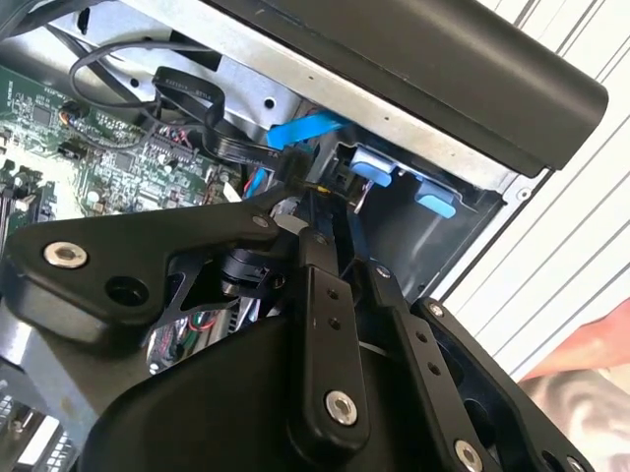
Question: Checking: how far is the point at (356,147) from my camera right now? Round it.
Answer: 15 cm.

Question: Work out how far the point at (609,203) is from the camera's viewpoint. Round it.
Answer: 33 cm.

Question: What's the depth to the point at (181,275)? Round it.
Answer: 9 cm.

